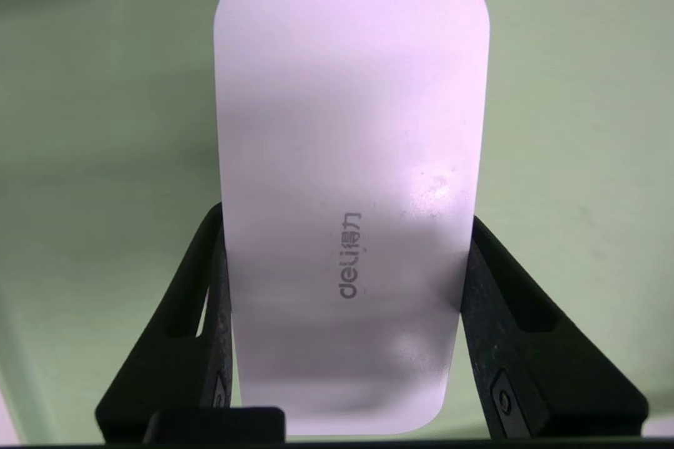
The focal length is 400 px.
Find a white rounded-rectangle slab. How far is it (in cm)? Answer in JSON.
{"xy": [350, 75], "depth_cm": 9.4}
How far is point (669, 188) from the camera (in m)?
0.191
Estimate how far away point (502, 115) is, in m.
0.175
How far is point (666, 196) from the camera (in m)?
0.192
